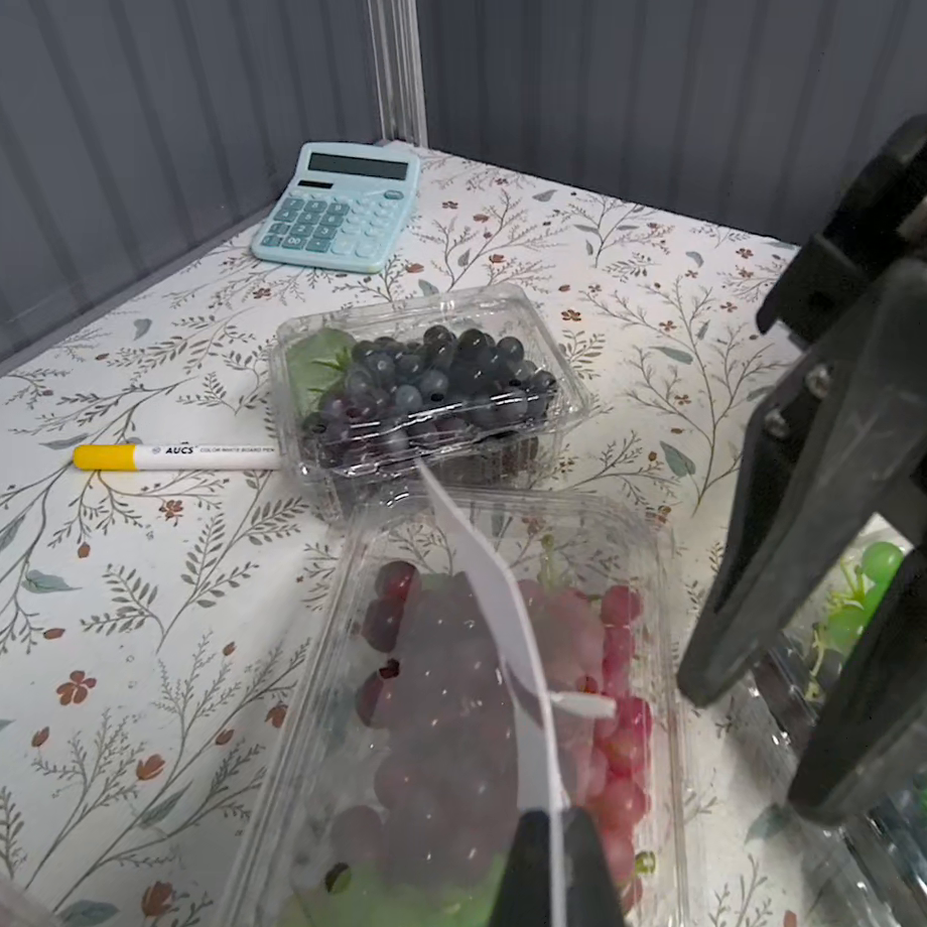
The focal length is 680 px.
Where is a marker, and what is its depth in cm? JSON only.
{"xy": [183, 456], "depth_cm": 41.8}
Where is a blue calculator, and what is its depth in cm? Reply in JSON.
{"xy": [339, 218], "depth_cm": 61.3}
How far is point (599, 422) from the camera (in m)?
0.47
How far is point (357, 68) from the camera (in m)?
0.77
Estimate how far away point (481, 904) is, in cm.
22.8
